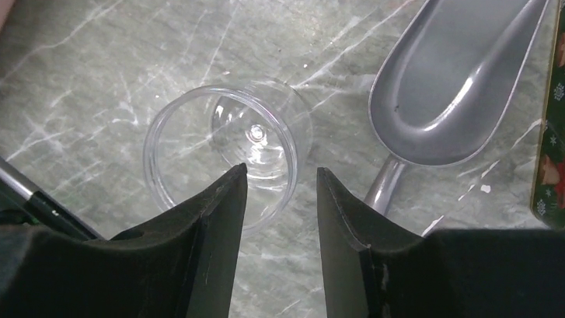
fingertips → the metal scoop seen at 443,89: 15.5 centimeters
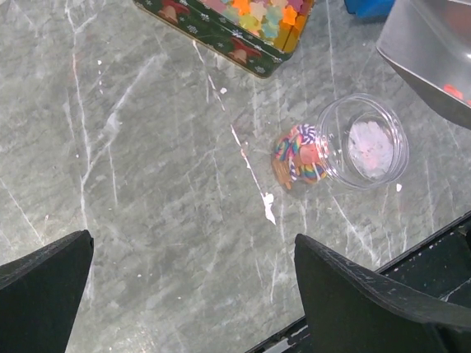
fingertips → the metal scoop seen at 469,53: 26.1 centimeters
